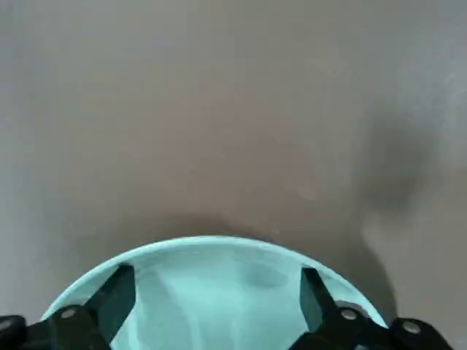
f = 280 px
Relative to the gripper's current aim, how far over and up or down is the green plate at pixel 219,299 (inches)?
0.0 inches left, then 0.6 inches down
